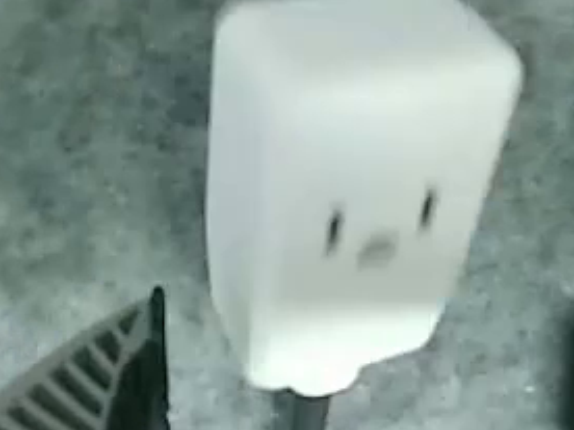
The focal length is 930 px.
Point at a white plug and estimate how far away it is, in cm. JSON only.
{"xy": [364, 96], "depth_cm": 9.6}
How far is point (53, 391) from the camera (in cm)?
10.3
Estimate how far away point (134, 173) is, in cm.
12.7
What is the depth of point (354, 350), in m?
0.121
